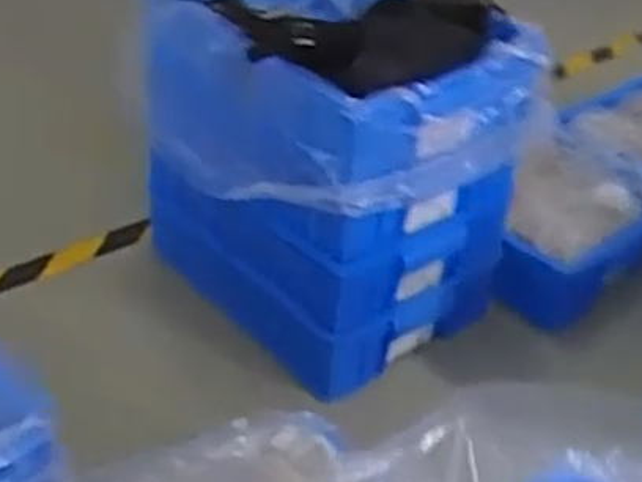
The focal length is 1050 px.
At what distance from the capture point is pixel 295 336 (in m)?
1.33

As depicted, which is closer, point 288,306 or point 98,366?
point 288,306

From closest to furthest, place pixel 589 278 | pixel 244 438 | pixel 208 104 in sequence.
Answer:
pixel 244 438 → pixel 208 104 → pixel 589 278

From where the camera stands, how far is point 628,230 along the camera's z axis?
4.834 ft

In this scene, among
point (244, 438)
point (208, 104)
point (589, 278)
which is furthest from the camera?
point (589, 278)

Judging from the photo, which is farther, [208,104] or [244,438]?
[208,104]

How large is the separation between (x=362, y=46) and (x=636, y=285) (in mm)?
683

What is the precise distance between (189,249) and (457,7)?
0.49m

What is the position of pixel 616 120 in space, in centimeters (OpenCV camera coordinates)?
(46.7, -19.1, 163.5)

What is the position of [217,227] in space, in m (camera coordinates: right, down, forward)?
(-0.125, -0.016, 1.281)

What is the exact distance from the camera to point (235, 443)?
3.482 ft

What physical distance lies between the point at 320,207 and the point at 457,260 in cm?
25.8

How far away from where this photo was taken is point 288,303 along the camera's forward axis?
1305 millimetres

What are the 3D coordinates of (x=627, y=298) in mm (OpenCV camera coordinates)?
(455, 86, 1539)

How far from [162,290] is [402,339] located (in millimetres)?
371

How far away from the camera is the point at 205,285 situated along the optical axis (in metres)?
1.43

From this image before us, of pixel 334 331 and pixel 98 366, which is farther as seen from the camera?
pixel 98 366

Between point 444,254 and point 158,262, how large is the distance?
17.96 inches

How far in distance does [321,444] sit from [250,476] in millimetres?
79

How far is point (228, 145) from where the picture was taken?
122.4cm

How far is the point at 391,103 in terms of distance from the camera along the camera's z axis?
3.485ft

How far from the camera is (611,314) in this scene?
1549 mm

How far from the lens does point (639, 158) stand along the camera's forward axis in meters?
1.56
